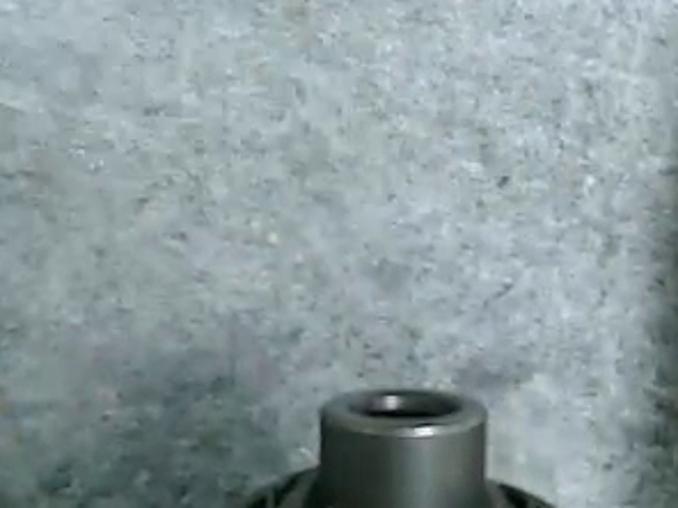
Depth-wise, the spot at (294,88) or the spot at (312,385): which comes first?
spot at (312,385)

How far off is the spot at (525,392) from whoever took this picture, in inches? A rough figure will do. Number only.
8

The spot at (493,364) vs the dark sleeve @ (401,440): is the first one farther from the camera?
Yep

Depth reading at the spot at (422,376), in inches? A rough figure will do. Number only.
8

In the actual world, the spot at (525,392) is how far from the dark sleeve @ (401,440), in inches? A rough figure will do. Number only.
4

